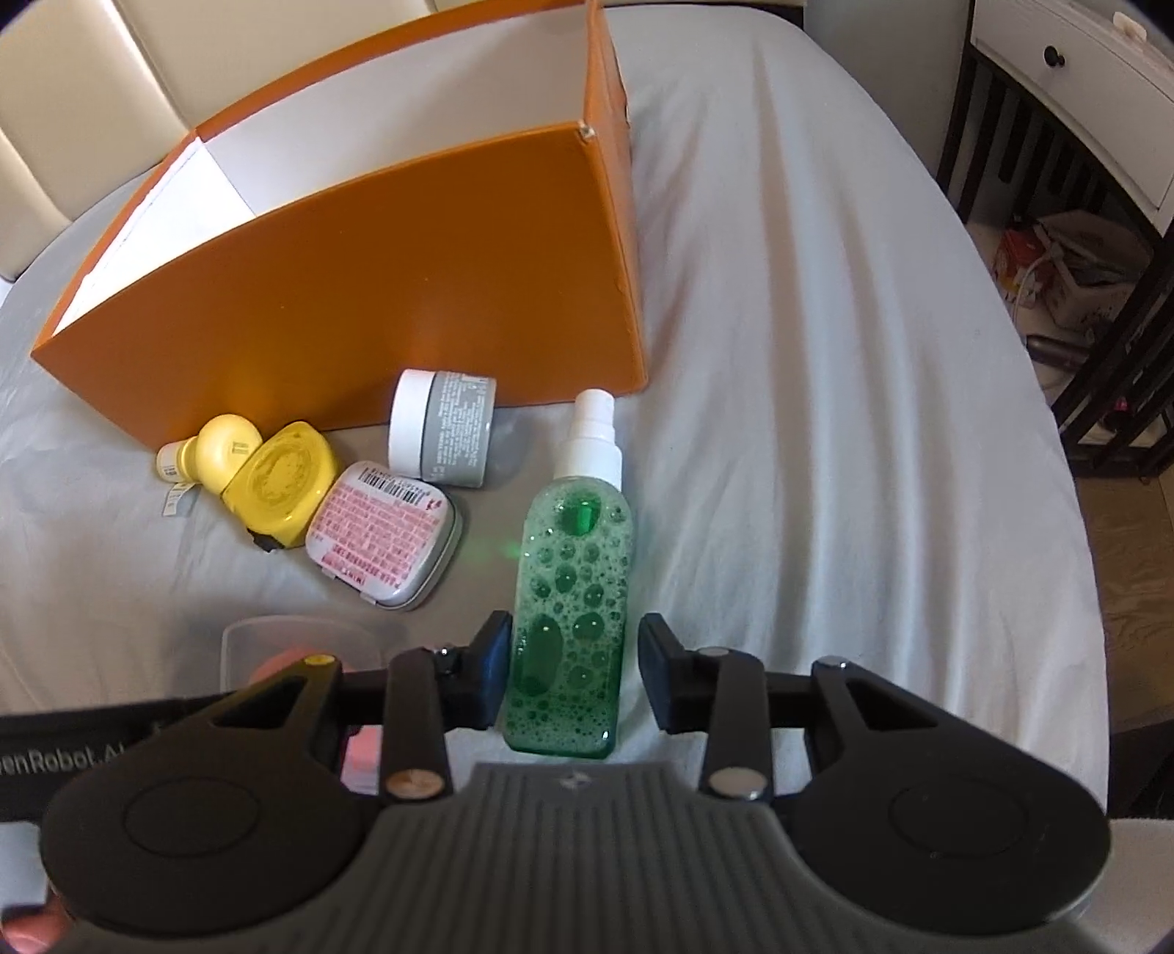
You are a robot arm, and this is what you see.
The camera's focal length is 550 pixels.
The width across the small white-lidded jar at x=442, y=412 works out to 34 mm.
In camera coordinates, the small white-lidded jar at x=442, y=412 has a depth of 181 mm.
